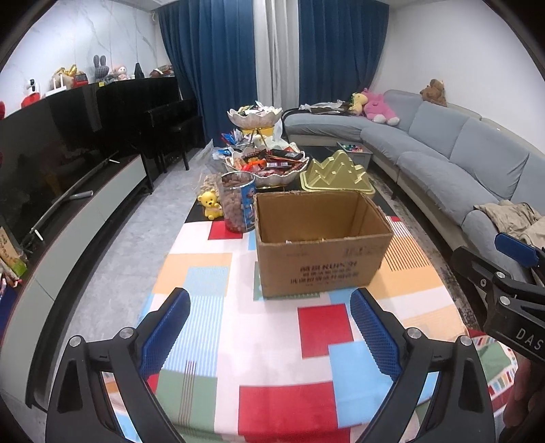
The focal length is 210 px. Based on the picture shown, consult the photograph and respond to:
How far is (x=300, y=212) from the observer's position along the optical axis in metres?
0.449

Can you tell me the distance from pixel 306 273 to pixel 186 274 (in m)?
0.280

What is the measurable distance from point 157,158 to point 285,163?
1863 millimetres

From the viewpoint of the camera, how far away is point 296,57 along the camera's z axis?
1.943 meters

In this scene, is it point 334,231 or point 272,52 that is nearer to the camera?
point 334,231

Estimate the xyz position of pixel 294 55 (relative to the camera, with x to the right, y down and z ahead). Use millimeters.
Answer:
(305, -2213, 1928)

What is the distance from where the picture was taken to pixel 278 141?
2.985 feet

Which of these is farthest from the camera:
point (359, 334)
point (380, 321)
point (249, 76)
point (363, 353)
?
point (249, 76)

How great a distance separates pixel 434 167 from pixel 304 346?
1.236 meters

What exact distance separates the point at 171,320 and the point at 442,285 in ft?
1.864

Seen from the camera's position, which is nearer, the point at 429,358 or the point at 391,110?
the point at 429,358

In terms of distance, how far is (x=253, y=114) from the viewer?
0.588m

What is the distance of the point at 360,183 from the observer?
1.697 ft

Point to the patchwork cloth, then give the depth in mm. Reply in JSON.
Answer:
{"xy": [317, 327], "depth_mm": 350}

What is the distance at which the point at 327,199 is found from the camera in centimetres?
43.2

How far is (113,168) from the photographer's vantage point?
125.0cm

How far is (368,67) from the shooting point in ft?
6.325

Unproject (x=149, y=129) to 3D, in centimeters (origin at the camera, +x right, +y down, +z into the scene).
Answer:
(-99.8, -84.3, 137.3)
